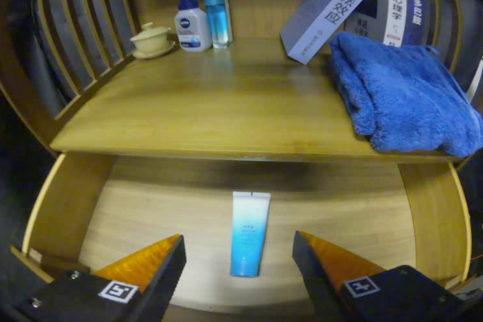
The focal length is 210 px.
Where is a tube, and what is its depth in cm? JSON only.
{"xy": [250, 232], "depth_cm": 23.7}
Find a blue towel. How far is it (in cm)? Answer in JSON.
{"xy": [403, 92], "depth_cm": 13.9}
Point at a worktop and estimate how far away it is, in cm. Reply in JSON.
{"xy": [209, 106], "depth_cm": 22.4}
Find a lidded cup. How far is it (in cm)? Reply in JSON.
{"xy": [152, 39], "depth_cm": 29.8}
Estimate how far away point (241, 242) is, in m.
0.231
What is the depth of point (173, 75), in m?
0.282
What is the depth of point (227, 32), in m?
0.323
